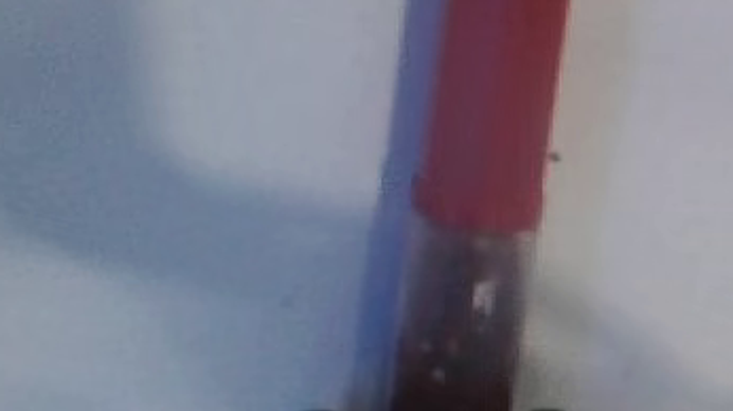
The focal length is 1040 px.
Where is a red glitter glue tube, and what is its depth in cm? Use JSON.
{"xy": [479, 187], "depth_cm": 9.9}
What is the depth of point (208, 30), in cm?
10.3
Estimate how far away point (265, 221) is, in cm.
11.1
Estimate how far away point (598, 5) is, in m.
0.10
